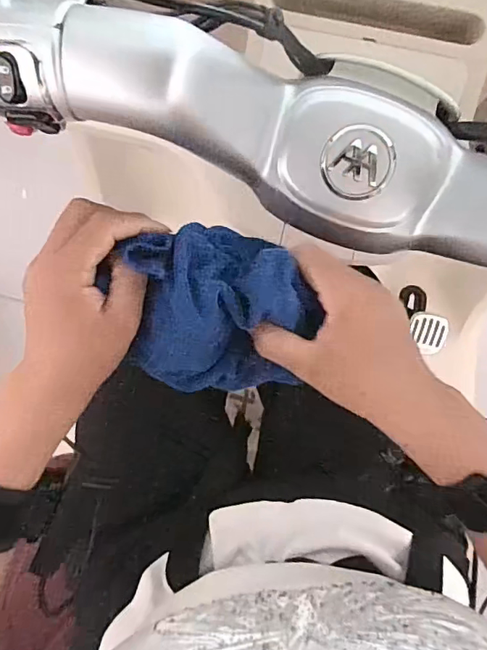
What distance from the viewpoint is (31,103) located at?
0.761 ft

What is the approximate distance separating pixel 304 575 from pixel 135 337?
9.00 inches

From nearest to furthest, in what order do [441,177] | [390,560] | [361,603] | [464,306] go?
[361,603], [441,177], [390,560], [464,306]

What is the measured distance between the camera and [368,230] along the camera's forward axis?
348 millimetres

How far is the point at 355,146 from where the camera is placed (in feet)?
1.05

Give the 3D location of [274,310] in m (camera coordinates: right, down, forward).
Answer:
(0.019, -0.010, 0.298)

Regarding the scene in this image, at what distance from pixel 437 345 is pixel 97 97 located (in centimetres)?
83.2

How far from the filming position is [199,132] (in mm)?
258

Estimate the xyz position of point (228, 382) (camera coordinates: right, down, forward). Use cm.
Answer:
(-1.0, 3.7, 32.1)

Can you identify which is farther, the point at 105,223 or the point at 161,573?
the point at 161,573

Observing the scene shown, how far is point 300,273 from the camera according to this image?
29.9 centimetres

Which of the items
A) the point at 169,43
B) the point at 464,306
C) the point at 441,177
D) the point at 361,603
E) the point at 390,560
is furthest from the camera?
the point at 464,306

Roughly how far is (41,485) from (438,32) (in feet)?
1.50

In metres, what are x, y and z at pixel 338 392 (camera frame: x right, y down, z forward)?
(0.058, 0.041, 0.304)

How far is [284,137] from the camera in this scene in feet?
1.07

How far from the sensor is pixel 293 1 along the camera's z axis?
1.278 feet

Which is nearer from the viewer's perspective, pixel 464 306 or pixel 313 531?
pixel 313 531

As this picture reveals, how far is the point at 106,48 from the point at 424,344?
825 millimetres

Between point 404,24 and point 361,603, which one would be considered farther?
point 404,24

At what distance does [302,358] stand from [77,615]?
265 mm

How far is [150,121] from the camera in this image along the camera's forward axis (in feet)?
0.78

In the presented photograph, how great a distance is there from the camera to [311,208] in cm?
34.6

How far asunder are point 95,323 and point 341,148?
198mm
